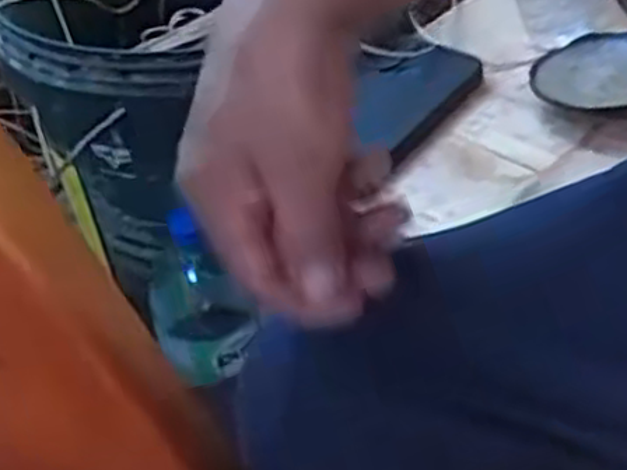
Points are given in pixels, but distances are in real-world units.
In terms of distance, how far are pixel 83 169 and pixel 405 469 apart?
0.418m

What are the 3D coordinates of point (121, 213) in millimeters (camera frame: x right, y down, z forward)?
(-140, -16, 709)

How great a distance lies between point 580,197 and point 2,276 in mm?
232

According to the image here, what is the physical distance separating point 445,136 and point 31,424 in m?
0.342

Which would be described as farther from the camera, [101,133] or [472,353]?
[101,133]

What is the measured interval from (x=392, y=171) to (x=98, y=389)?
0.291 meters

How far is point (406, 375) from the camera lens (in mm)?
345

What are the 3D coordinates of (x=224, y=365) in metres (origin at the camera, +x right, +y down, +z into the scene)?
(-0.063, 0.093, 0.686)

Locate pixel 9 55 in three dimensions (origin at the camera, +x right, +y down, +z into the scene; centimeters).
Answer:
(-20.2, -12.0, 64.6)

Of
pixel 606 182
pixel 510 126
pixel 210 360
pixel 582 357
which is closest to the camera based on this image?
pixel 582 357

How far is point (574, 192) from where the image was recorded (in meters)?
0.401

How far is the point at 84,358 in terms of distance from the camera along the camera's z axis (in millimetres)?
309

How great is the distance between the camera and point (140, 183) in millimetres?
677

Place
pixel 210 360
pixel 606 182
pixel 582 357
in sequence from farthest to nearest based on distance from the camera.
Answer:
pixel 210 360 > pixel 606 182 > pixel 582 357

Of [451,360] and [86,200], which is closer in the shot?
[451,360]

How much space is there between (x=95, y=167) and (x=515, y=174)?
0.302m

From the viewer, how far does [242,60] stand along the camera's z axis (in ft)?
0.990

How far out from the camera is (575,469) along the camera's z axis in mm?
341

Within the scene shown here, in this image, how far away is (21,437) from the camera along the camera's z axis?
33.2 centimetres

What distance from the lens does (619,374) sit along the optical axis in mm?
337

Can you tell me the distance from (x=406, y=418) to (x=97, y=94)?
35.6cm

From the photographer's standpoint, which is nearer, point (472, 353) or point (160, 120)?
point (472, 353)

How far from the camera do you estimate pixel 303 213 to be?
1.074 ft
